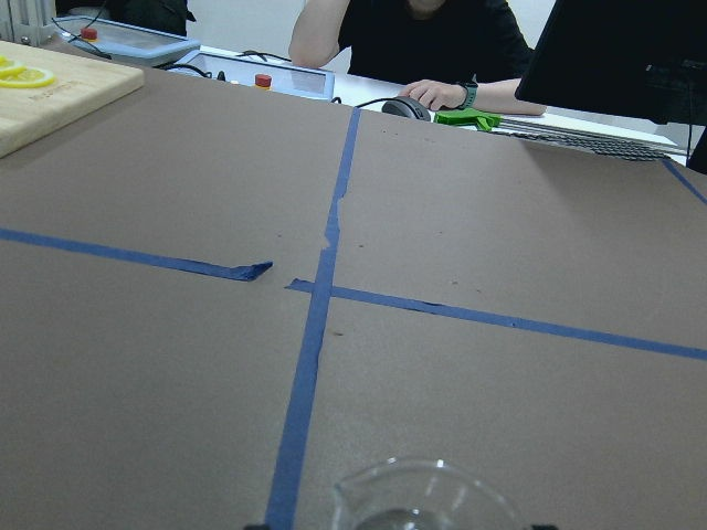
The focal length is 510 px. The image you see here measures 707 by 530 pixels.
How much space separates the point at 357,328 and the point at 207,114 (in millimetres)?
343

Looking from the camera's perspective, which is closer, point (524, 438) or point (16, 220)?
point (524, 438)

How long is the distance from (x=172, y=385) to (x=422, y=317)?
139mm

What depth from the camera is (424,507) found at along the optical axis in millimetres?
190

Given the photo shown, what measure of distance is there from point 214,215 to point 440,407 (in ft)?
0.660

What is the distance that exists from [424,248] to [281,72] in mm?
786

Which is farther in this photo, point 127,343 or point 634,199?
point 634,199

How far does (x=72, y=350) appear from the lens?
0.224 m

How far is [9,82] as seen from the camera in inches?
16.89

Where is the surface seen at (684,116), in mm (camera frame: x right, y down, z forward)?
(492, -219, 760)

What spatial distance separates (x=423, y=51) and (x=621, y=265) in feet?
3.274

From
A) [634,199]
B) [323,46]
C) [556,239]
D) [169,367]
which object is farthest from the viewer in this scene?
[323,46]

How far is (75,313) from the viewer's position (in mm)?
243

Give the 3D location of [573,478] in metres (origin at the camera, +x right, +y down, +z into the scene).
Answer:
(0.092, 0.090, 0.213)

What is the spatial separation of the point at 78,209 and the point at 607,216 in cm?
43.8

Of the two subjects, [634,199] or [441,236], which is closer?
[441,236]

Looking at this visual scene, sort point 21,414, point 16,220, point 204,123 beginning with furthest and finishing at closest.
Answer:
point 204,123, point 16,220, point 21,414

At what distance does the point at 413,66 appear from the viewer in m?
1.267

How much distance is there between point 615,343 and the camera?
0.304 metres

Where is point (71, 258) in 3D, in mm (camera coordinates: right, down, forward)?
(-155, -2, 278)

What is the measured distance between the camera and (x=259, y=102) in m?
0.587

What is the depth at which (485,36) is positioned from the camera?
4.035 ft

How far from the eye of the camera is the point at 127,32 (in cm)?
108.2
